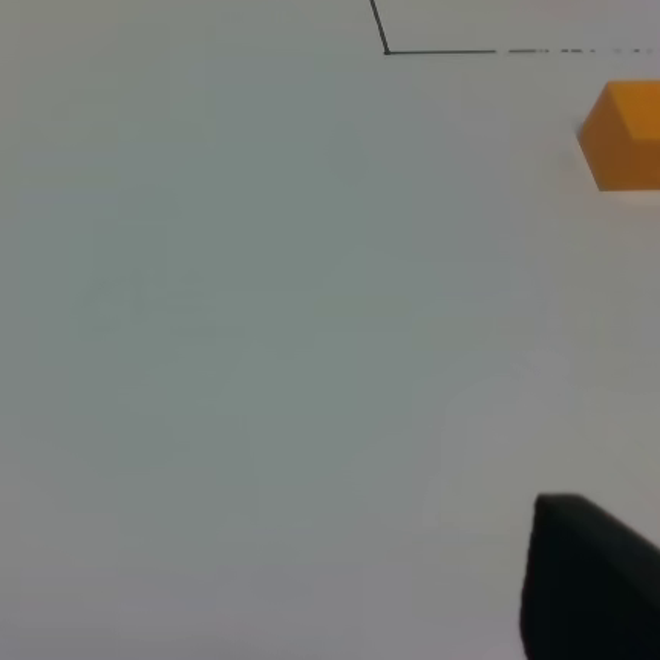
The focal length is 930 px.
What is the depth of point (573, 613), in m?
0.109
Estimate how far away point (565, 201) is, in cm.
47.7
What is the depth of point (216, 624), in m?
0.329
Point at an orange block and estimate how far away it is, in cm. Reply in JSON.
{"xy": [642, 132], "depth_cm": 46.0}
